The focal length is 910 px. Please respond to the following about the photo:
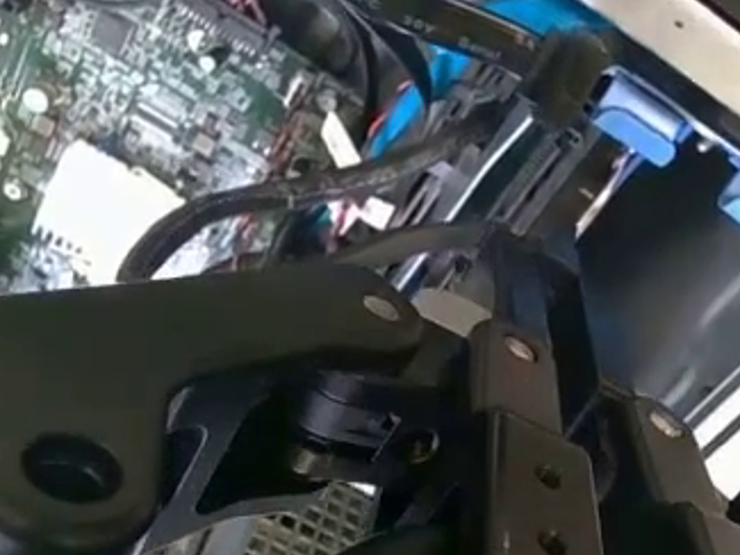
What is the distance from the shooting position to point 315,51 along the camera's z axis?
320 mm

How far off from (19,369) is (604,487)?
7.6 cm

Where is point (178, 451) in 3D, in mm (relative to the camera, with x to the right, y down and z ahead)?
(-19, 18, 96)

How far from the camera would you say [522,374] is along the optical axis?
0.377 feet

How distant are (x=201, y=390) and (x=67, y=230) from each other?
0.292m

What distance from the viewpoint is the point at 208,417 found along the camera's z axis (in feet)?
0.311

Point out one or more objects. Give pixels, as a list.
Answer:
- disk wire (556,85)

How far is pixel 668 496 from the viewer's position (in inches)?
4.16

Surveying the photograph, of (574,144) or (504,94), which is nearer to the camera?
(574,144)

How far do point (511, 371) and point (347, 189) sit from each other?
9.1cm

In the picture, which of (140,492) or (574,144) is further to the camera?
(574,144)

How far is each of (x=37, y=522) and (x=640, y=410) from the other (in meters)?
0.084

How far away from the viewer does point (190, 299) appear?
0.099m

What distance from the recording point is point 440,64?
224 millimetres

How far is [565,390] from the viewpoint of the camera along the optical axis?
13.6 cm

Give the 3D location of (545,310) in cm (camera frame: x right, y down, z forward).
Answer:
(2.7, 0.5, 13.6)

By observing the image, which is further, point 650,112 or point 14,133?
point 14,133

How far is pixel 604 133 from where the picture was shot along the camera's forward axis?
0.174 m
